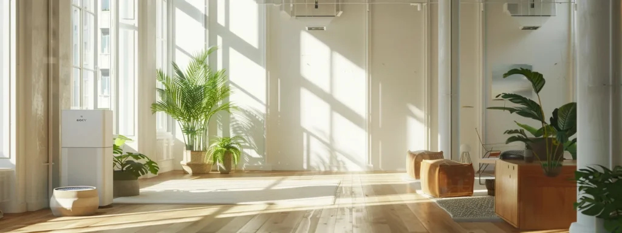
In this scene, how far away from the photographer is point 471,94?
12.2 metres

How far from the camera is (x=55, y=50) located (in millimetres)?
6746

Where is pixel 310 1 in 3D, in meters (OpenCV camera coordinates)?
(-0.01, -2.11, 11.09)

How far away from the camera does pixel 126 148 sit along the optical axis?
10086 mm

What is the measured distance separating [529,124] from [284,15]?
5.43 meters

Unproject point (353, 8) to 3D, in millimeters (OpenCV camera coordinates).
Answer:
(870, -2189, 12273)

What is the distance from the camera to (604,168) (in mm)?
4066

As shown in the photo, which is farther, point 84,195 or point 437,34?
point 437,34

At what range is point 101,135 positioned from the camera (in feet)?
21.6

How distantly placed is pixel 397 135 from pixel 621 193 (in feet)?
27.5

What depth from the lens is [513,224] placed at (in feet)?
17.1

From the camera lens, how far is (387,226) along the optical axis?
5270 millimetres

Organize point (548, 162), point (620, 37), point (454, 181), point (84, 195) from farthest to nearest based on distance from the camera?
point (454, 181) → point (84, 195) → point (548, 162) → point (620, 37)

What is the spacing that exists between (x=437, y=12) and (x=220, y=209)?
7412 mm

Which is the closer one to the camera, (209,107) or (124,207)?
(124,207)

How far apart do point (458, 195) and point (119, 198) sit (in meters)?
4.12

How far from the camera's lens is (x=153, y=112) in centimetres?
1078

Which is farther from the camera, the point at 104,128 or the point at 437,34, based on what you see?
the point at 437,34

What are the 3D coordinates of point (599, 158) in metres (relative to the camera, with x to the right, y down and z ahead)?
(2.03, 0.29, 4.25)

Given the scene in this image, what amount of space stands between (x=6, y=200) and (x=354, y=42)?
766cm

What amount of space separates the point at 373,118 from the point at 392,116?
0.37 m

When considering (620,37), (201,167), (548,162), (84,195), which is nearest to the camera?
(620,37)

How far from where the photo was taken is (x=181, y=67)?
12.3m
